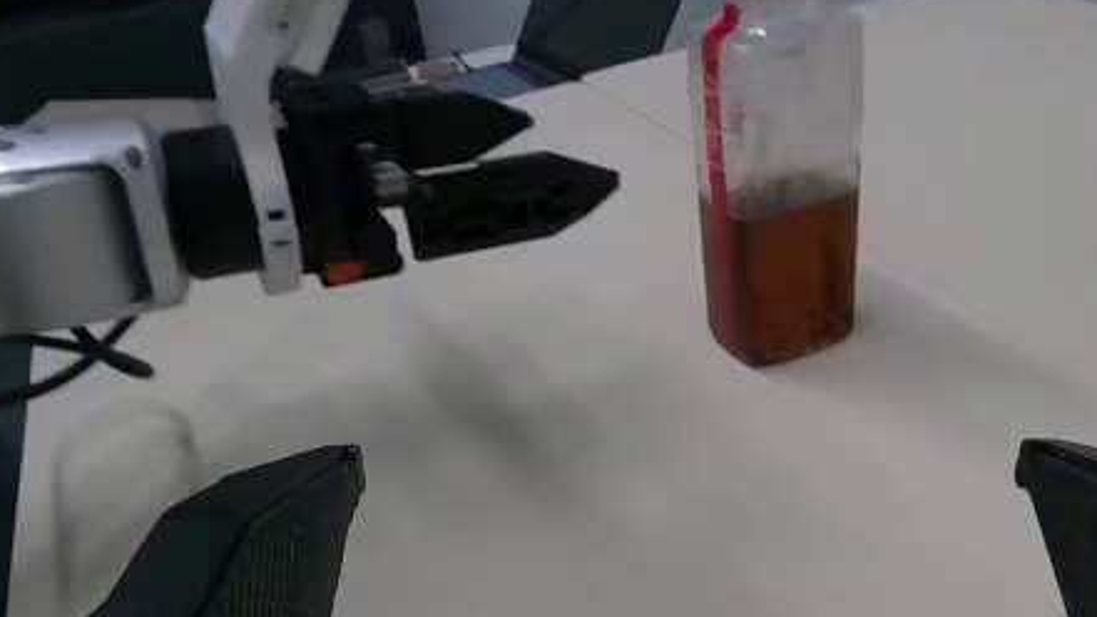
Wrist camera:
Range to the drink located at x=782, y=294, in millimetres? 362 millimetres
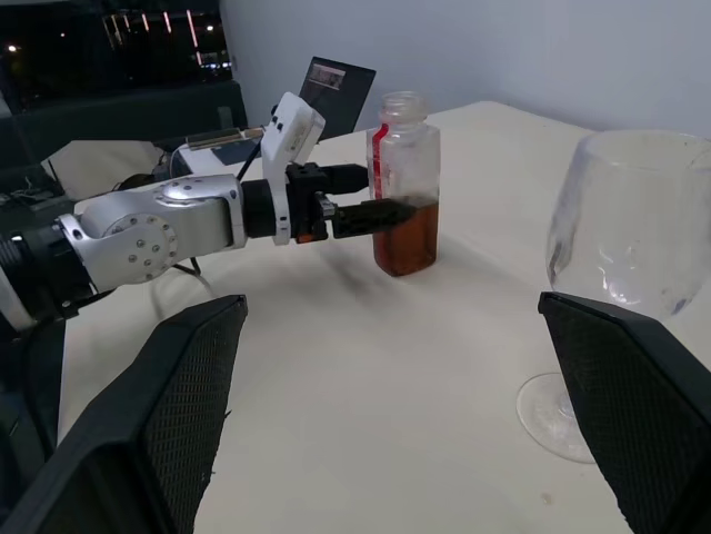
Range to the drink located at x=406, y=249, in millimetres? 378 millimetres
